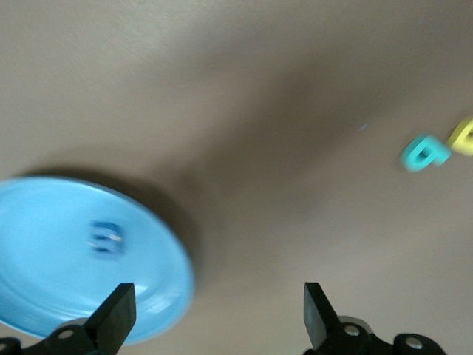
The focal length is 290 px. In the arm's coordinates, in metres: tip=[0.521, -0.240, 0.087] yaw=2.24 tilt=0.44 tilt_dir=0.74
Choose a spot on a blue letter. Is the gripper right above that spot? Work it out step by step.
Blue letter: at (106, 237)
Going straight down, the gripper lands at: (222, 199)
Offset right in the picture: about -0.102 m
Offset up in the picture: about -0.027 m
Picture right, in the arm's axes = (cos(yaw), sin(yaw)) = (cos(2.24), sin(2.24)) = (-0.620, 0.784)
Picture up, in the arm's axes = (-sin(yaw), cos(yaw)) = (-0.784, -0.620)
Move = offset right * picture right + offset up * picture up = -0.102 * (-0.620, 0.784) + (-0.027) * (-0.784, -0.620) = (0.084, -0.063) m
New position = tip + move = (0.521, -0.240) + (0.084, -0.063) = (0.605, -0.303) m
Distance to move = sqrt(0.084^2 + (-0.063)^2) = 0.105 m
Lined up (within 0.02 m)? 0.105 >= 0.02, so no
